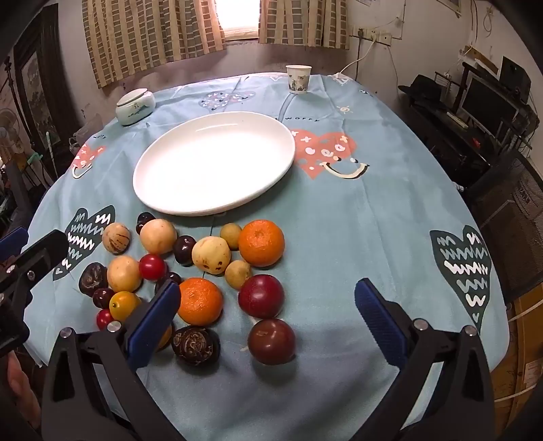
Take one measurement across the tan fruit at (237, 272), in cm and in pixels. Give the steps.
Physical size ≈ 2.7 cm
Edge pixels: (228, 283), (247, 262)
Size in the image = √((247 - 228)² + (283 - 262)²) = 28 px
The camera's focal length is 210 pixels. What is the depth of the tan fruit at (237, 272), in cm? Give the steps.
Distance = focal length × physical size / size in the image = 210 × 2.7 / 28 = 20.2 cm
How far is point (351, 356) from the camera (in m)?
0.150
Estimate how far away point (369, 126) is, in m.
0.366
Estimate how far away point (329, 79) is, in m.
0.577
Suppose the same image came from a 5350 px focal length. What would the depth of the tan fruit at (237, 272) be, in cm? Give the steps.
Distance = focal length × physical size / size in the image = 5350 × 2.7 / 28 = 515.9 cm
